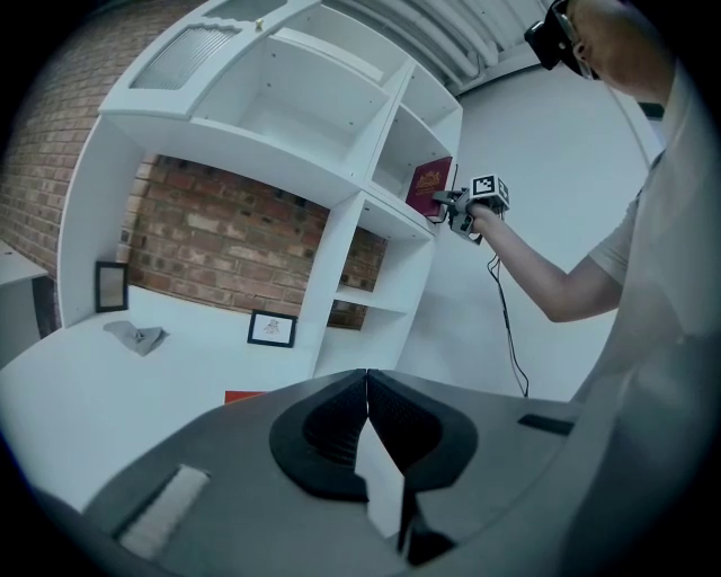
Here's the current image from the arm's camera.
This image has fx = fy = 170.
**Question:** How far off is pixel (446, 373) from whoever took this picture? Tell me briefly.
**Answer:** Its depth is about 27.7 inches.

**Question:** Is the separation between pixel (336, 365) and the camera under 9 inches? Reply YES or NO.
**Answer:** NO

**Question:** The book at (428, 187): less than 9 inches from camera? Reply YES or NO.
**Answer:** NO

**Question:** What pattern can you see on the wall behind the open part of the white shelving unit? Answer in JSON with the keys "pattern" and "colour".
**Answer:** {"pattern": "brickwork", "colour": "reddish brown"}

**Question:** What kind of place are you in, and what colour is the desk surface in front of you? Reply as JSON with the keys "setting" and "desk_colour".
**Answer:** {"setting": "indoor room with a desk and shelving unit", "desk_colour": "white"}

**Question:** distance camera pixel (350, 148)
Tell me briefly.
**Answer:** Looks like 19.2 inches.

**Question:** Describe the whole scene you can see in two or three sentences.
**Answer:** You are facing a white desk with a shelving unit above it, and dark-framed items and a crumpled grey piece of material rest on the desk. On the right, a person wearing a headset and a light top reaches out with a hand-held gripper towards a dark red book on a shelf. Most of the other shelves are empty.

